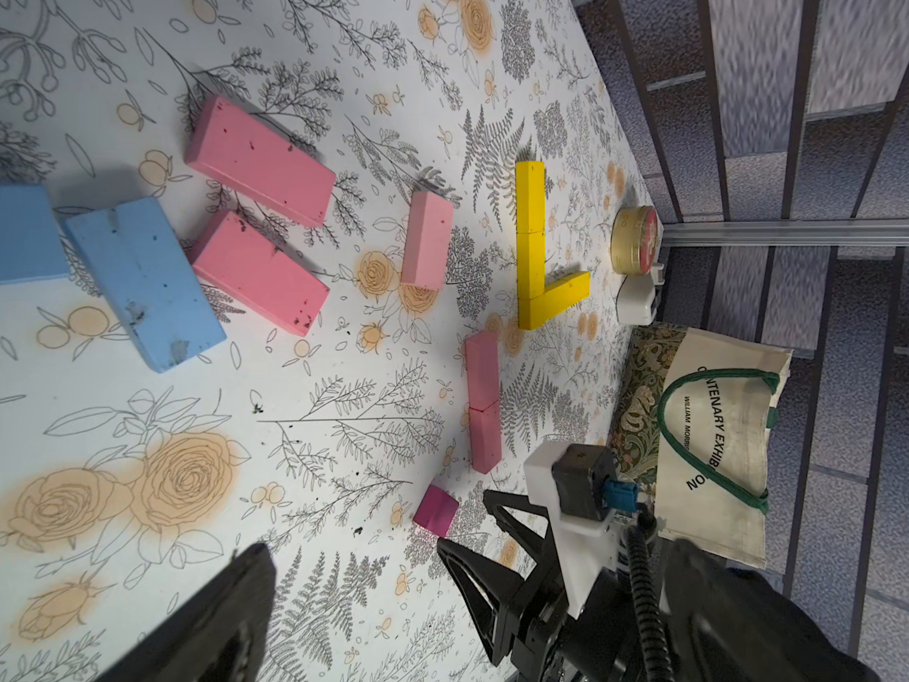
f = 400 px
In a top-to-bottom list of what's in the photo, would the pink block seen at [239, 152] be placed ahead of the magenta cube seen at [436, 510]?
Yes
With y measured upward from the image's bottom edge, is the y of the magenta cube seen at [436, 510] less than the y of the blue brick seen at [124, 238]?
Yes
If you guide a person facing the camera toward the pink block seen at [239, 152] by clock directions, with 12 straight ahead, is it closer to 9 o'clock or 3 o'clock?
3 o'clock
Suppose the gripper picks items starting from the bottom of the frame and working up. Which of the pink block seen at [239, 152] or the black ribbed conduit does it pick first?
The black ribbed conduit
Knock the magenta cube seen at [436, 510] into the blue brick seen at [124, 238]: which way does the blue brick seen at [124, 238] go on camera, right or left?
Left
When the wrist drifts left in the image from above the magenta cube seen at [436, 510], is it going away from or toward the black ribbed conduit?
Away from
